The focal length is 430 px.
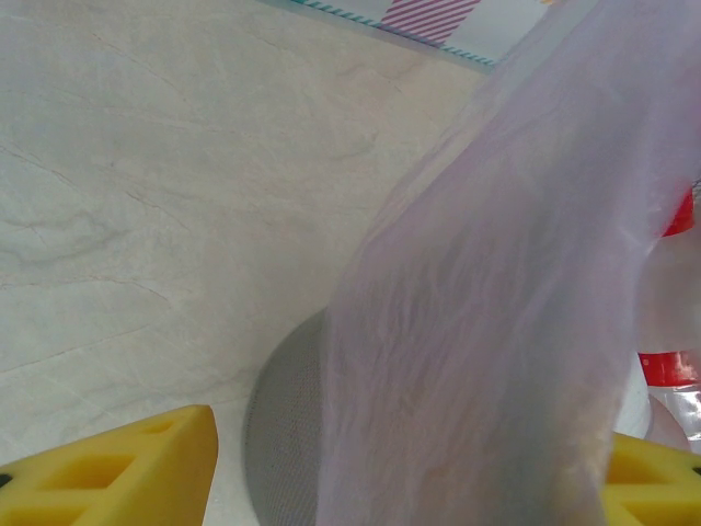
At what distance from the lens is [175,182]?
324mm

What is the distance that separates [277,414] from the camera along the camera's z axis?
31.4 cm

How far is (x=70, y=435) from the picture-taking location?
0.259m

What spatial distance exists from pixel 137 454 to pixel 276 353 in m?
0.260

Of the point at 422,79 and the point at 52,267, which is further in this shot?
the point at 422,79

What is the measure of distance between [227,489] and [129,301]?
143 millimetres

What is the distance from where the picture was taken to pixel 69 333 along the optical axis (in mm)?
272

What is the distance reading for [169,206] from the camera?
1.043ft

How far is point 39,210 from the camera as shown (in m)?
0.281

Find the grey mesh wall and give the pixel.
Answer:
[286,437]

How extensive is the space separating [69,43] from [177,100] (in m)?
0.082

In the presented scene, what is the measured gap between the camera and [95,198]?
29.8cm

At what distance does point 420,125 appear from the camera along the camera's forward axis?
0.447 m

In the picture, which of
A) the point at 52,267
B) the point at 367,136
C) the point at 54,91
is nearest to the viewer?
the point at 52,267

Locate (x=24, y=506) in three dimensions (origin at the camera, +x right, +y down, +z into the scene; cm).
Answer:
(-4.2, 3.2, 5.7)

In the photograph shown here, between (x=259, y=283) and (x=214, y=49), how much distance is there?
0.206 m

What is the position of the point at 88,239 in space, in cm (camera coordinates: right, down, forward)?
(-17.4, -1.7, 28.9)

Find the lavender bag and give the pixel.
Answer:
(482, 329)

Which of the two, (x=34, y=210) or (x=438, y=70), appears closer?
(x=34, y=210)
